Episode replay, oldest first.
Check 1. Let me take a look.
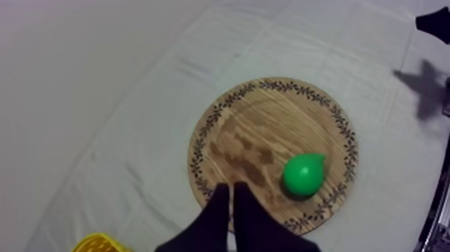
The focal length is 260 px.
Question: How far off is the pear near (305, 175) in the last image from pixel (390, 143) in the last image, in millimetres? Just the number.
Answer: 198

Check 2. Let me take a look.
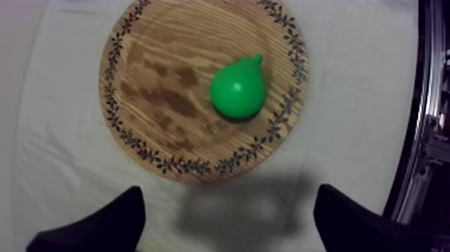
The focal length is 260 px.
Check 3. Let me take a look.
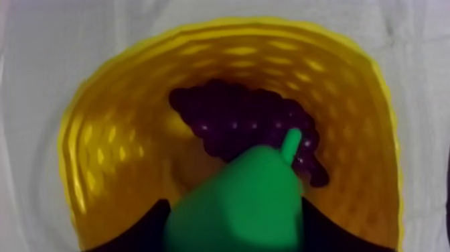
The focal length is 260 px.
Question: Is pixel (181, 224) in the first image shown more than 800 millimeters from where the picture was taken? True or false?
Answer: False.

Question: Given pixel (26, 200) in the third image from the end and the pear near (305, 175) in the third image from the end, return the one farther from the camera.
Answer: pixel (26, 200) in the third image from the end

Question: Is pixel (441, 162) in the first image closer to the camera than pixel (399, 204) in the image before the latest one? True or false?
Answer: False.

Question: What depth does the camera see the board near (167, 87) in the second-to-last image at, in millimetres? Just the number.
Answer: 383

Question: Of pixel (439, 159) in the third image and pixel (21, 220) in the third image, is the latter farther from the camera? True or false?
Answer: True.

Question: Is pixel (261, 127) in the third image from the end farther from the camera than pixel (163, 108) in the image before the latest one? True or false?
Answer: True.

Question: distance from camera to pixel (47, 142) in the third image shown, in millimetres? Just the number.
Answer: 267

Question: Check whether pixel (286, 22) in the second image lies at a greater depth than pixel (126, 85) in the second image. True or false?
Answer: False.

